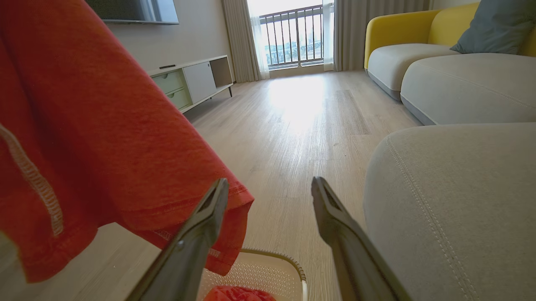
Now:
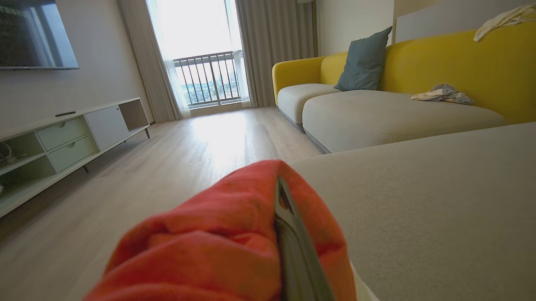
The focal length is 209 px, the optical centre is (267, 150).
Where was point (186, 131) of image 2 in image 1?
[265, 92]
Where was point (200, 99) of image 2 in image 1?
[280, 60]
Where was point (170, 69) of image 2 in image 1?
[255, 26]
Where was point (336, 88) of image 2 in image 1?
[453, 49]
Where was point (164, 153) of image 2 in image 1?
[245, 111]
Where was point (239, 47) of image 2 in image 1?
[331, 1]
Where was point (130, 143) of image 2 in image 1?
[214, 100]
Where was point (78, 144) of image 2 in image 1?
[176, 95]
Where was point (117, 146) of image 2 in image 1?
[205, 101]
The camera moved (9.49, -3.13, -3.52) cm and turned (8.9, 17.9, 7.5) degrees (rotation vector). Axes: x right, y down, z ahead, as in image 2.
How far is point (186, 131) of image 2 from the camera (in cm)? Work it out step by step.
Same point in image 1: (265, 92)
Lens distortion: small
Without the rotation = (265, 92) rotated by (-8.9, -17.9, -7.5) degrees = (193, 129)
Parallax in x = 193 - 186 = 7 px, too small to triangulate
Depth by eye ≈ 263.1 cm
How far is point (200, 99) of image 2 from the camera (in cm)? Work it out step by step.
Same point in image 1: (280, 60)
Lens distortion: small
Without the rotation = (280, 60) rotated by (-8.9, -17.9, -7.5) degrees = (205, 97)
Parallax in x = 205 - 200 = 5 px, too small to triangulate
Depth by eye ≈ 362.1 cm
